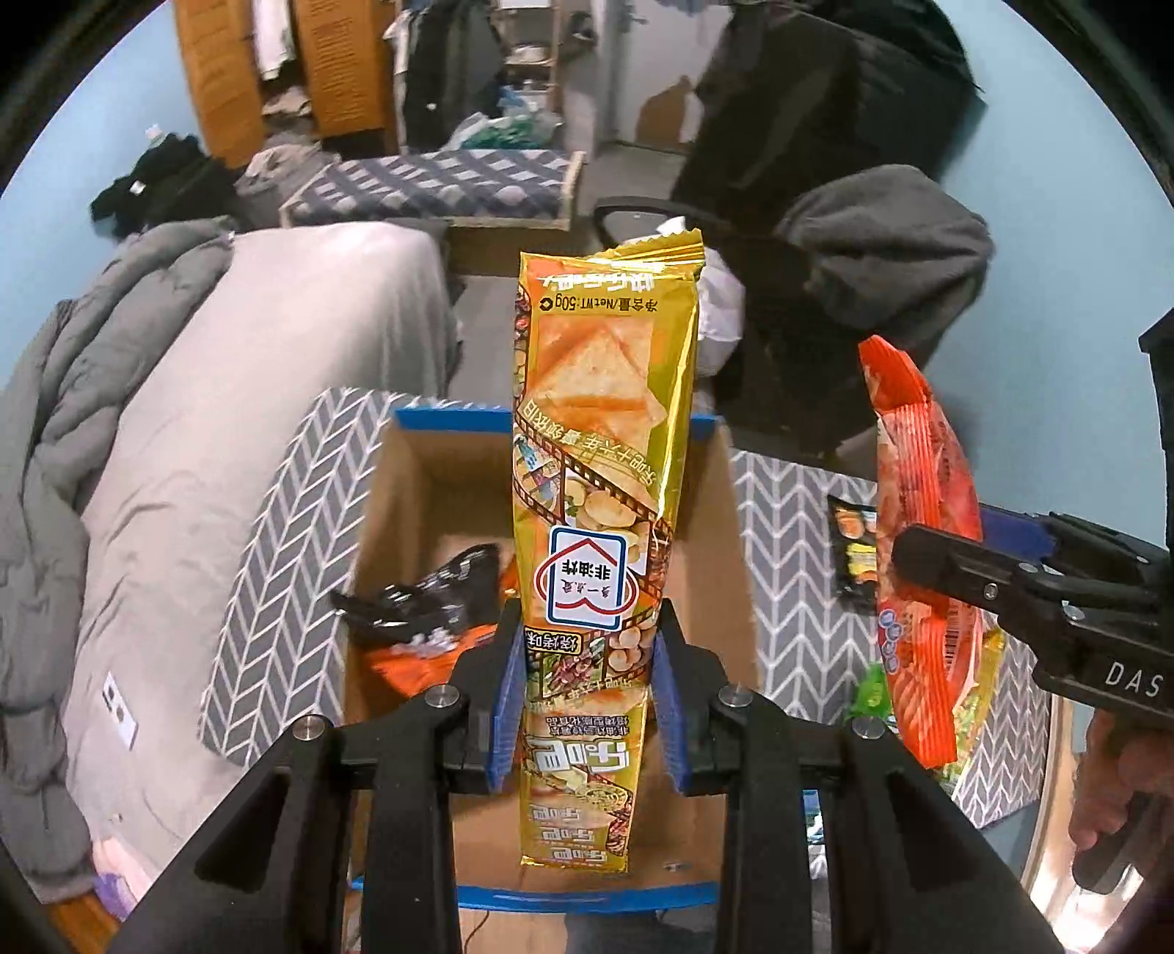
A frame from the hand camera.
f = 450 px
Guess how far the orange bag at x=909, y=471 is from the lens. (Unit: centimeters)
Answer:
About 12 centimeters.
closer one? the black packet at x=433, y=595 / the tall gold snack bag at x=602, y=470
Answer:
The tall gold snack bag.
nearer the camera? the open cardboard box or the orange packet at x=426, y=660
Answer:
The orange packet.
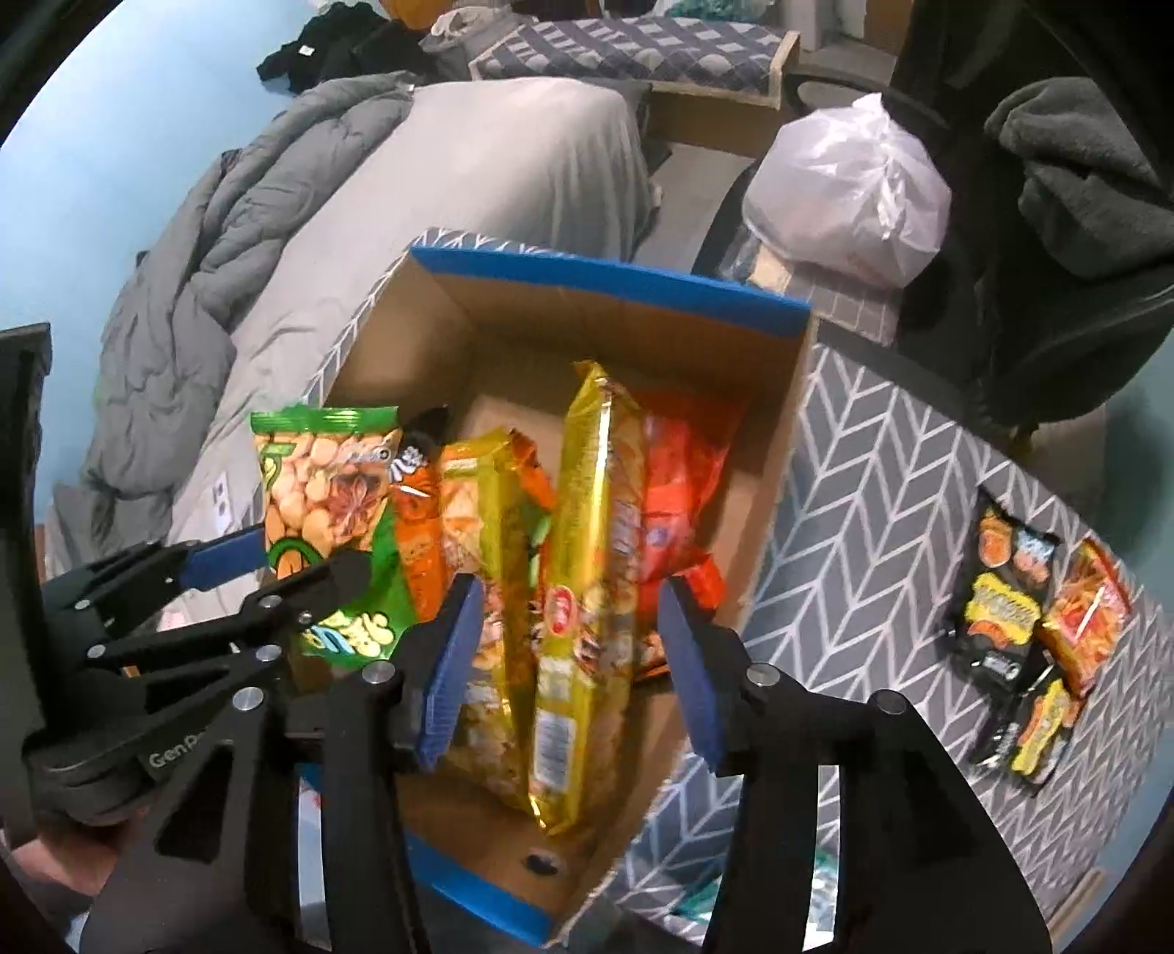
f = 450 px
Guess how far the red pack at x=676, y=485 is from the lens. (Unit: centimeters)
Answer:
About 22 centimeters.
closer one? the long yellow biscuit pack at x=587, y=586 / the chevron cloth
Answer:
The long yellow biscuit pack.
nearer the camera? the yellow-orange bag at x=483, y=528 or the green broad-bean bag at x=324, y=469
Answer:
The green broad-bean bag.
